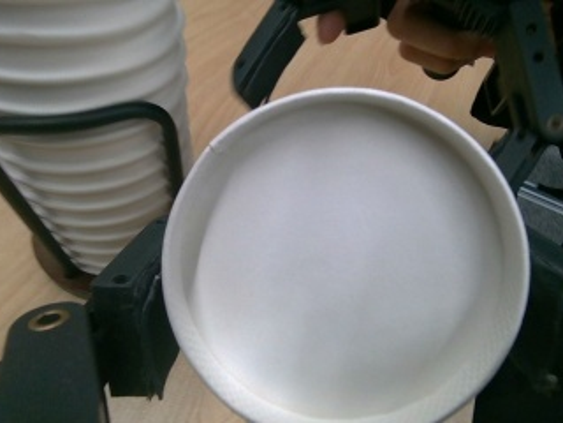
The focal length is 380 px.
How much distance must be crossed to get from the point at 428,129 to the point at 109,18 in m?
0.103

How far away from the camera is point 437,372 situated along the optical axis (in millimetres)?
71

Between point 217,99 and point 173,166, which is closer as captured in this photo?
point 173,166

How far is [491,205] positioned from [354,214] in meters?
0.025

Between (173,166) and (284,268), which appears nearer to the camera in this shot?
(284,268)

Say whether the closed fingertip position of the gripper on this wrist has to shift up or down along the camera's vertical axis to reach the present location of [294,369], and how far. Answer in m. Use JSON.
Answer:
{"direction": "down", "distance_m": 0.024}

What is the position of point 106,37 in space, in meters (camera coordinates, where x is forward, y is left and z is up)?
(0.120, 0.055, 0.054)

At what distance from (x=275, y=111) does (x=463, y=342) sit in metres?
0.056

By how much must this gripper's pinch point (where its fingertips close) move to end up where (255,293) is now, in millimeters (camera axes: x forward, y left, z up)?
(-37, 17, -9)

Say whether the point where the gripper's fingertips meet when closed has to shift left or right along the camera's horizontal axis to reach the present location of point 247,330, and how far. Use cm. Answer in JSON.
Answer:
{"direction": "left", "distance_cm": 1.9}

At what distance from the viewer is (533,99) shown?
123 mm

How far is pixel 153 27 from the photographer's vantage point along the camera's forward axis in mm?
133

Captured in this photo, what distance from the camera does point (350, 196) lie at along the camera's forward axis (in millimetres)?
73

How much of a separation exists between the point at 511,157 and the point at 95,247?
7.41 inches

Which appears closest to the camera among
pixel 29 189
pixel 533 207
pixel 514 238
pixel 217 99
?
pixel 514 238

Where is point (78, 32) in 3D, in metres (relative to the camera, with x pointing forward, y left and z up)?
(0.114, 0.060, 0.053)

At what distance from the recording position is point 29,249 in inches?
9.27

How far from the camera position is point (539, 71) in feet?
0.406

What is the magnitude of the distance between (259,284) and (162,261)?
0.063ft

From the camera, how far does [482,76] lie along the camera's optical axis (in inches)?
16.61

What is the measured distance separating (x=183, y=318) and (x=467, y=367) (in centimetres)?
5.3

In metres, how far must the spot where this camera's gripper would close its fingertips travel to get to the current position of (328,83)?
0.301

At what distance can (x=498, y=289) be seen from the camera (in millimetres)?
70

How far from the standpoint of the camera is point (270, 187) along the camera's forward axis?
2.94 inches

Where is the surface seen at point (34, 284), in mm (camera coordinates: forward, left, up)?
(223, 143, -42)

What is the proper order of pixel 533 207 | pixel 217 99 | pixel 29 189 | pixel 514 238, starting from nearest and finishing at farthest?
pixel 514 238 < pixel 29 189 < pixel 217 99 < pixel 533 207

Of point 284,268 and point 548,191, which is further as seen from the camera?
point 548,191
